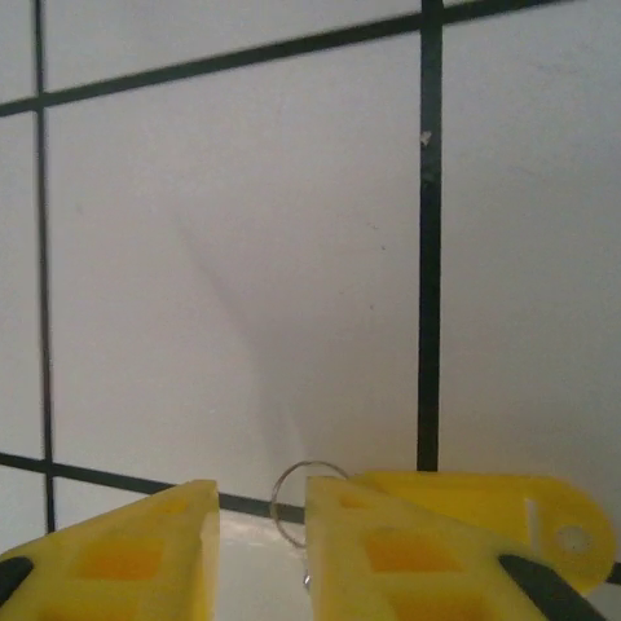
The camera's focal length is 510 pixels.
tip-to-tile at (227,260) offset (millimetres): 8 left, 32 up, 41 forward
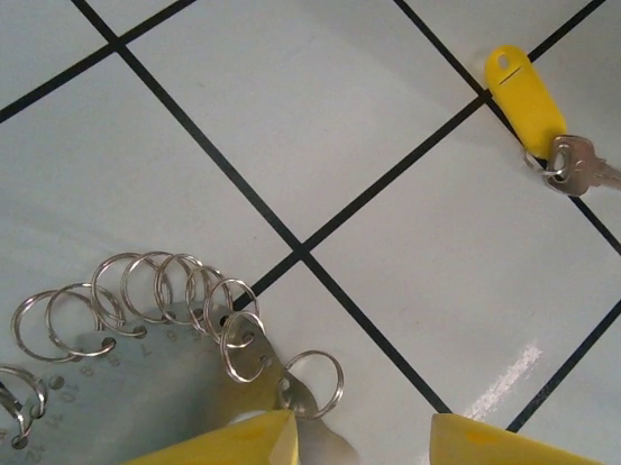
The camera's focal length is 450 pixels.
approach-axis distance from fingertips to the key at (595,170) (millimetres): 113
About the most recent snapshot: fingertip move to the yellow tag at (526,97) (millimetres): 65 right, 56 up, 121 forward
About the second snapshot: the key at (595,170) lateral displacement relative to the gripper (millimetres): 96 right
